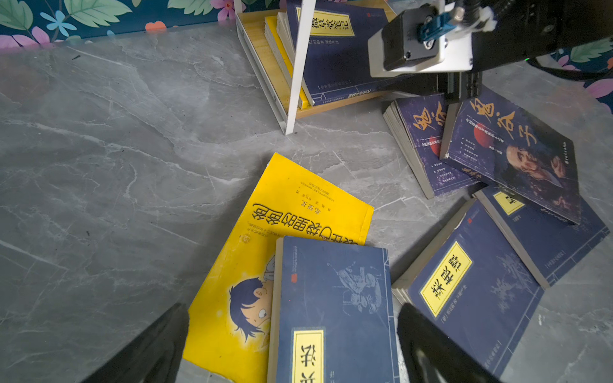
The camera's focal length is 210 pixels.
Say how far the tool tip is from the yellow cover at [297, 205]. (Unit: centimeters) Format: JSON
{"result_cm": 16.3}

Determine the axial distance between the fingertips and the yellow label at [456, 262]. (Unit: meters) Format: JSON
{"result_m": 0.133}

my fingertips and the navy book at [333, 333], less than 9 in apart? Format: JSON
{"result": true}

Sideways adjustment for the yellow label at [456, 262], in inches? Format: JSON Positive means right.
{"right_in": 7.9}

